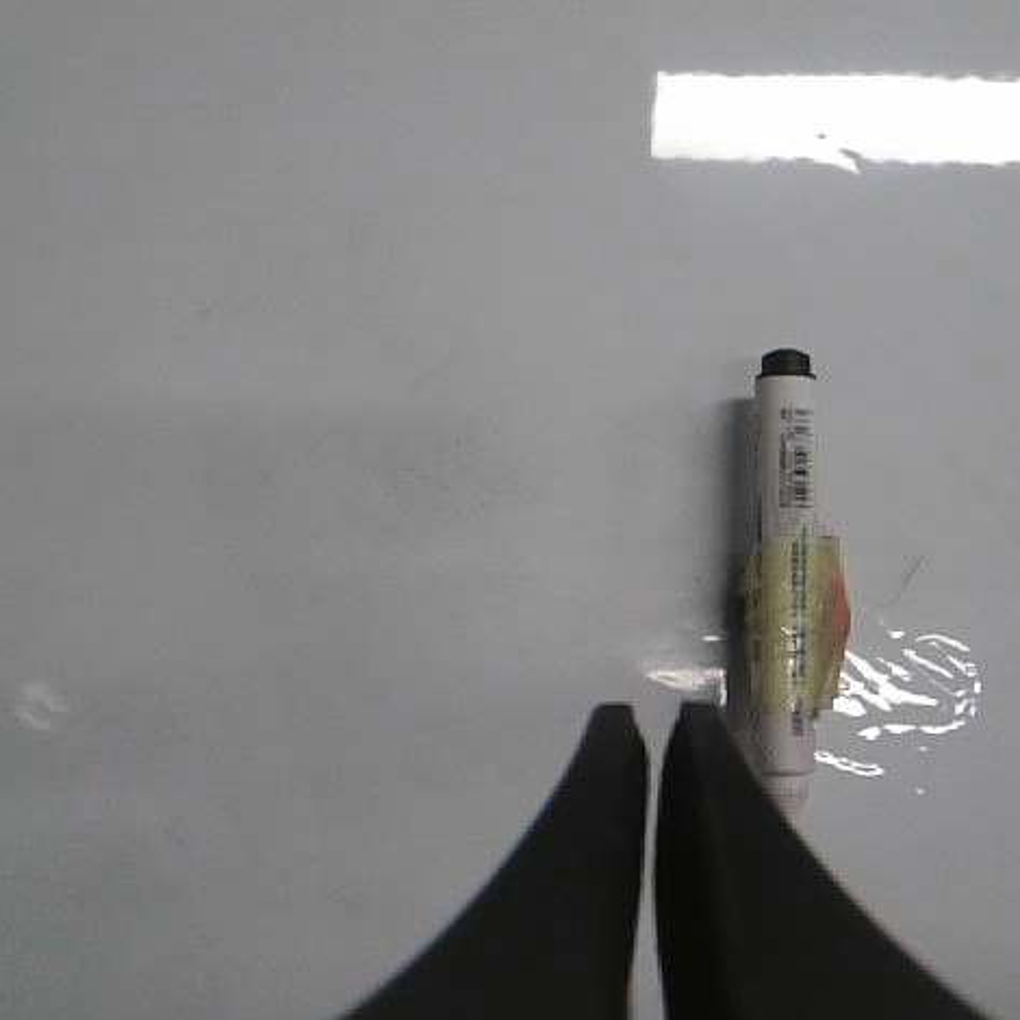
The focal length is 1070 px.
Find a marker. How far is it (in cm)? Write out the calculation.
Location: (795, 591)
Endpoints: (796, 352), (796, 812)
Apparent size = 812 - 352 = 460 px
Actual size ≈ 11.3 cm
Distance = focal length × actual size / apparent size = 1070 × 11.3 / 460 = 26.3 cm
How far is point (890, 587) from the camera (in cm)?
29.4
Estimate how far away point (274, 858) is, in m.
0.27
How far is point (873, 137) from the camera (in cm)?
30.5
